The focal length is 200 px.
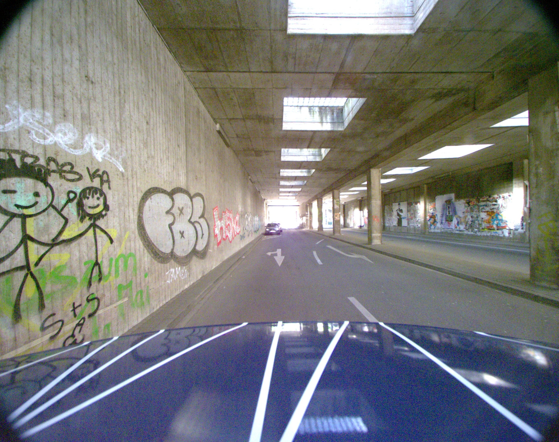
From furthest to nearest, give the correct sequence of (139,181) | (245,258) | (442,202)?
(442,202) > (245,258) > (139,181)

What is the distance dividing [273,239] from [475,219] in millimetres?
14661

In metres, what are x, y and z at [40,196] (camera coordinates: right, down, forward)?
(-2.16, -0.24, 1.77)

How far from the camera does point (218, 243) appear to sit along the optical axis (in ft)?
22.5

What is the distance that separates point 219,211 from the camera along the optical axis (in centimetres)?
707

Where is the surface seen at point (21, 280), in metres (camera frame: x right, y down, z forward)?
(-2.13, 0.47, 1.61)

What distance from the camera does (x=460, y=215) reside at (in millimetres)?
14480

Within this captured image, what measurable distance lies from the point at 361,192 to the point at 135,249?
81.6 ft

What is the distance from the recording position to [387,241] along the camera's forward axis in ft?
46.0

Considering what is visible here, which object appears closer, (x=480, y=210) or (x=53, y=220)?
(x=53, y=220)

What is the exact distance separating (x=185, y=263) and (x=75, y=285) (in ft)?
7.82

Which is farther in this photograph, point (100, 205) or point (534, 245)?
point (534, 245)

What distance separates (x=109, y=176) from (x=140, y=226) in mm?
834

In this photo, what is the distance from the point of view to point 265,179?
15307mm

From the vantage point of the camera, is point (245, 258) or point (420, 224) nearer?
point (245, 258)

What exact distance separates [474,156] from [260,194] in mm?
17845

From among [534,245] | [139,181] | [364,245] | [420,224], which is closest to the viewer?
[139,181]

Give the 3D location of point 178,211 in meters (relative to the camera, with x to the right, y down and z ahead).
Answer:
(-2.18, -0.25, 4.21)

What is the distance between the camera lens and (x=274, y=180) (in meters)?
15.9

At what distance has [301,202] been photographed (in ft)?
115

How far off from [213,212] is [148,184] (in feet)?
10.4

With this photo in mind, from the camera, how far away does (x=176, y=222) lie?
410cm

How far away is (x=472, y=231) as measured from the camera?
1357cm
